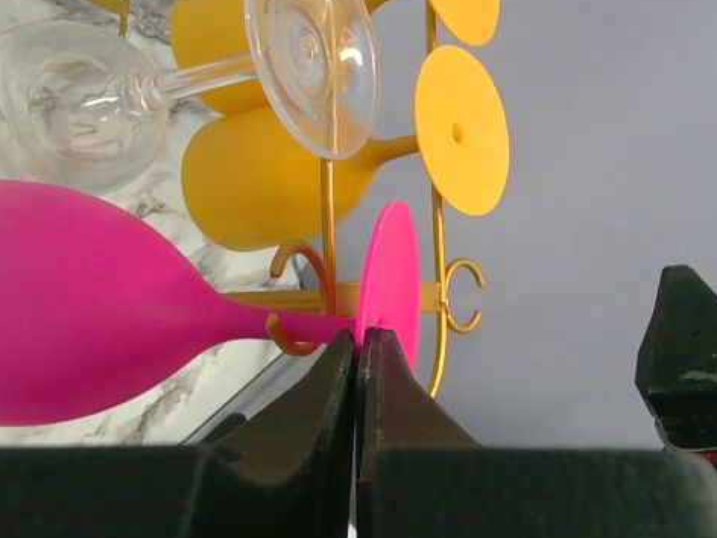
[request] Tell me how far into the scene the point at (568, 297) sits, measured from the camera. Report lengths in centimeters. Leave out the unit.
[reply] 61.4
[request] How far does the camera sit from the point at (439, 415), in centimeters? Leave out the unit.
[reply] 8.8
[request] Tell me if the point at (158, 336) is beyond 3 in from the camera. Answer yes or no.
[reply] yes
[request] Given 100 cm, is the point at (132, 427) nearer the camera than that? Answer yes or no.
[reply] yes
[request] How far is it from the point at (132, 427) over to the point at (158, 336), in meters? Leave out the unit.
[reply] 0.386
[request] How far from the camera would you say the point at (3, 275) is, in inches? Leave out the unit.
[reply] 6.4
